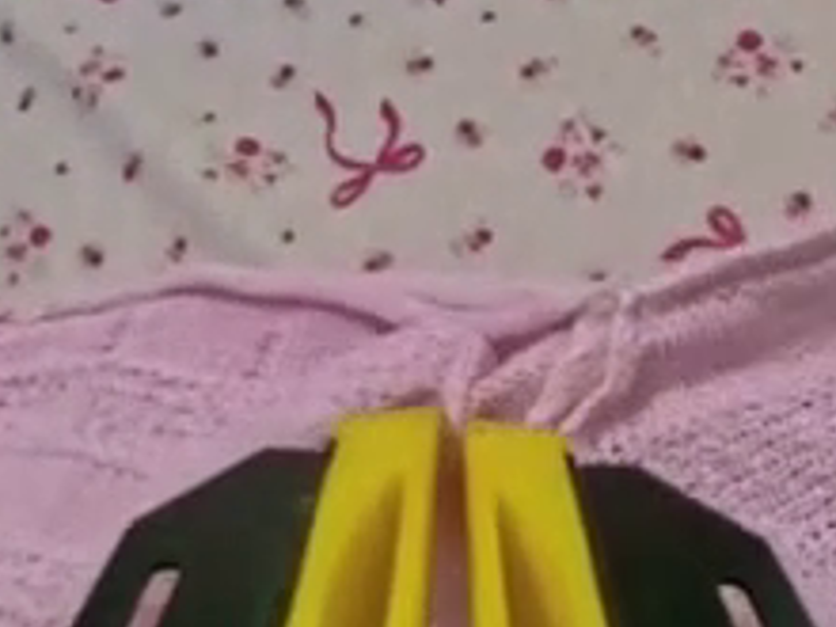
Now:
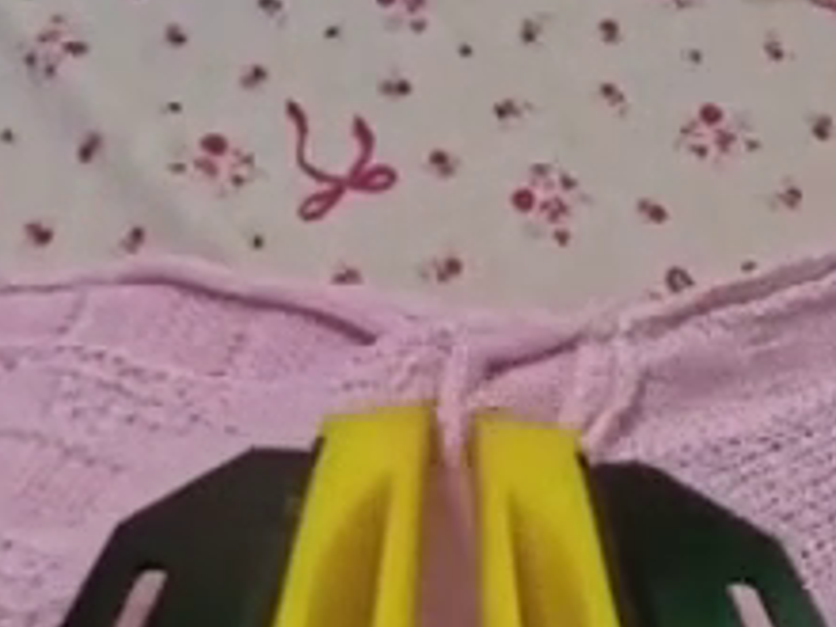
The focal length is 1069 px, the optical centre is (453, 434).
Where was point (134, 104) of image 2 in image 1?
[172, 120]
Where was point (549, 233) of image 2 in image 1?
[581, 189]
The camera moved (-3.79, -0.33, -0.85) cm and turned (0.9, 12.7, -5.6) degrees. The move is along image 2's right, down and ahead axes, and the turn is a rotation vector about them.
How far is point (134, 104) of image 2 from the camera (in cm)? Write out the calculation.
Same point in image 1: (172, 120)
Lens distortion: too large to triangulate
Estimated depth ≈ 23.3 cm
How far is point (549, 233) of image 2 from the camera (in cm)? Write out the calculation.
Same point in image 1: (581, 189)
Lens distortion: small
Corrected for the turn = (581, 189) rotated by (-0.9, -12.7, 5.6) degrees = (366, 210)
Shift in x = 366 - 549 = -183 px
Pixels from centre = 366 - 453 = -87 px
Depth = (focal length × move right - pixels from centre × move ahead) / shift = (1069 × (-3.79) - (-87) × (-0.85)) / (-183) = (-4051.51 - 73.95) / (-183) = -4125.46 / (-183) = 22.5 cm
